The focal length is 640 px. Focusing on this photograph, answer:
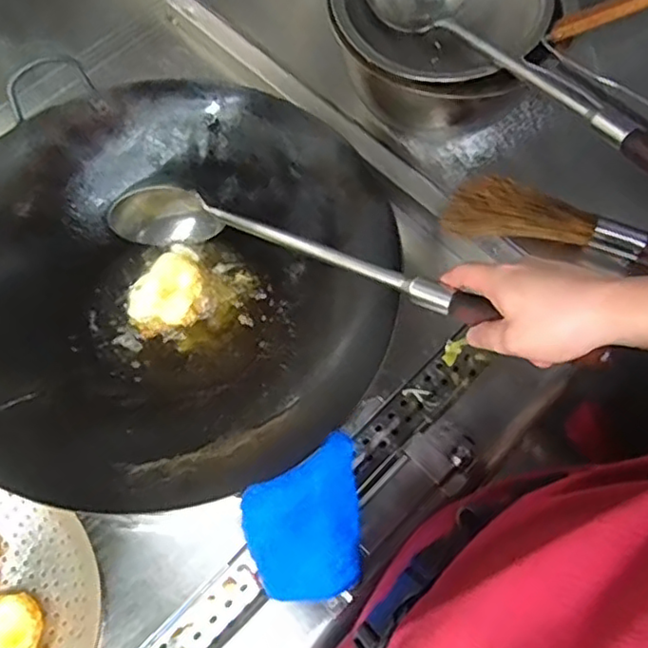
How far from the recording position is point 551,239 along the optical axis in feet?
2.64

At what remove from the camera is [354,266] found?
60.2 centimetres

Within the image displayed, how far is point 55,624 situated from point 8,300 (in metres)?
0.34

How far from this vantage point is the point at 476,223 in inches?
31.70

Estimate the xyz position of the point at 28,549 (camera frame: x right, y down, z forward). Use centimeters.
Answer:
(-31.8, 24.3, 68.8)

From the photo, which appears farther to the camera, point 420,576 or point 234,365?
point 234,365

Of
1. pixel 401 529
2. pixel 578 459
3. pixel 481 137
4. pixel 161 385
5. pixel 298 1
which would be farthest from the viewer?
pixel 578 459

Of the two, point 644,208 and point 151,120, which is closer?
point 151,120

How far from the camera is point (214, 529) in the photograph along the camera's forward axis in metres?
0.71

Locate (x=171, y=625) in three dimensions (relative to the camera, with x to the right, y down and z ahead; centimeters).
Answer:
(-16.2, 32.1, 68.4)

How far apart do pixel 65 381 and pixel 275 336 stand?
23.5cm

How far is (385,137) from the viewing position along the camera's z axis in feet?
2.88

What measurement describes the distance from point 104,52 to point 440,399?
0.70m

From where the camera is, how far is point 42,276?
28.99 inches

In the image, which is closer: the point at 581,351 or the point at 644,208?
the point at 581,351

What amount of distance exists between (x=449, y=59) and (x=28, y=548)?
0.76 m

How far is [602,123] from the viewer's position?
0.60 m

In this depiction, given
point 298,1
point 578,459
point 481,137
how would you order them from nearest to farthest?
1. point 481,137
2. point 298,1
3. point 578,459

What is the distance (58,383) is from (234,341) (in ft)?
0.64

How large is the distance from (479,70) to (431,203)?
0.612 feet

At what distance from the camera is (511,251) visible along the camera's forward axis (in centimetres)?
81.3

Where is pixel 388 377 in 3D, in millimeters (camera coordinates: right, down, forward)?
(78, 66, 792)

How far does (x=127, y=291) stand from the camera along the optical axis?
76.8cm
